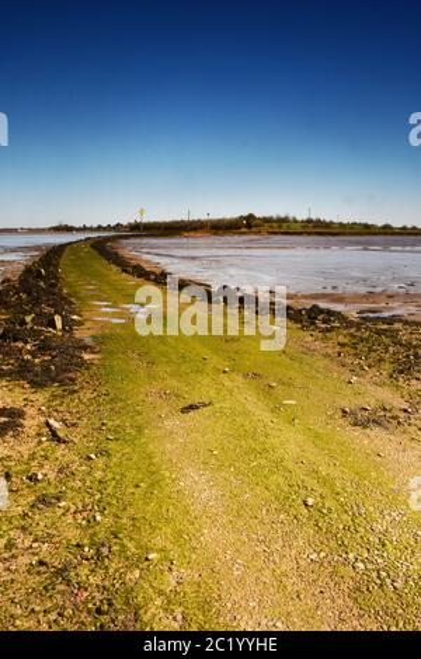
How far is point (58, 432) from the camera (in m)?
6.28
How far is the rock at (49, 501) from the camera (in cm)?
474.6
